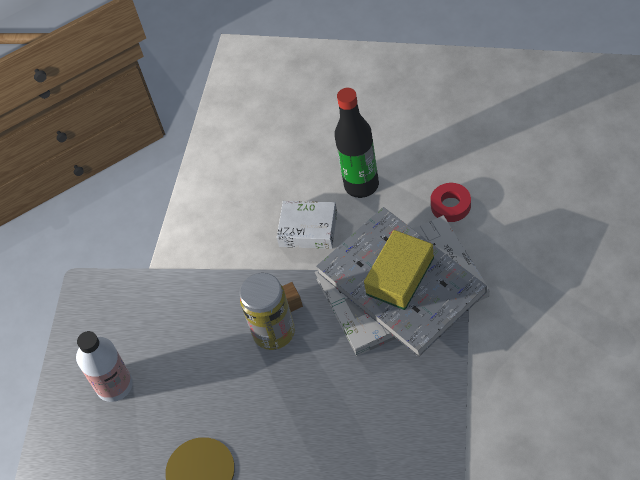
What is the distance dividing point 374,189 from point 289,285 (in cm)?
24.0

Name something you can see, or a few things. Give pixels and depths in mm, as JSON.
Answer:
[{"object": "book", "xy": [430, 298], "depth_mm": 1799}, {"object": "jar", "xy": [267, 311], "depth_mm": 1740}]

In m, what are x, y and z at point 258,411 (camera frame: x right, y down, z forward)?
(-0.093, 0.260, 1.780)

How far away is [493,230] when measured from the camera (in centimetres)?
190.7

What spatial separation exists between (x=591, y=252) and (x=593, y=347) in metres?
0.170

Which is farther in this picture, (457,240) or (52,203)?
(52,203)

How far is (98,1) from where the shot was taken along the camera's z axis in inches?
109.35

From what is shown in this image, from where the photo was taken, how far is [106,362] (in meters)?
1.737

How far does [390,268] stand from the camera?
70.51 inches

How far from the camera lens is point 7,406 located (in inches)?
114.23

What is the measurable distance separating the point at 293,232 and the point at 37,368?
50.12 inches

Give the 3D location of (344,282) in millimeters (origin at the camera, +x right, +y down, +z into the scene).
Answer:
(38, 66, 1835)

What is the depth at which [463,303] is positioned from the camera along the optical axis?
1.787 meters

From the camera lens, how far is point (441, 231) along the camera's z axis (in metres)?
1.888

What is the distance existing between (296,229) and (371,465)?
42.1 centimetres

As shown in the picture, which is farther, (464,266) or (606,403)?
(464,266)

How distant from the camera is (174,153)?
129.02 inches

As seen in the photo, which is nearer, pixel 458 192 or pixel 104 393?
pixel 104 393
